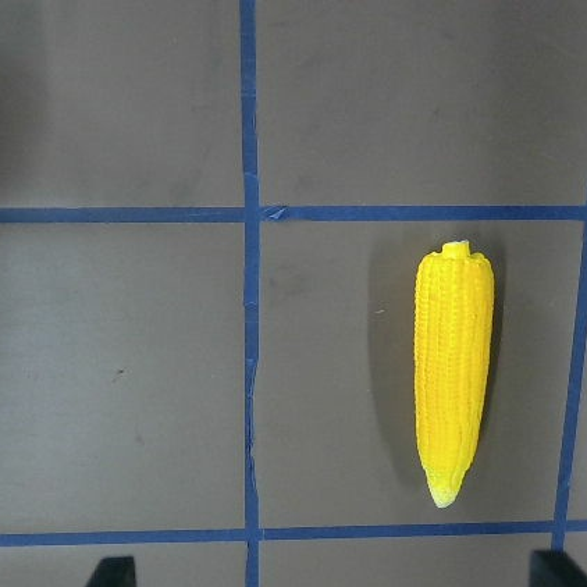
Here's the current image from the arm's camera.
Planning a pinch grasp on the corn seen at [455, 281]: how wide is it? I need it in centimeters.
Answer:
Roughly 4.7 cm
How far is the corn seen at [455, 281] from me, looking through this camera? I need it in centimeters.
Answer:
Roughly 41.0 cm
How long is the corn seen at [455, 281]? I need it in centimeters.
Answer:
Roughly 18.2 cm
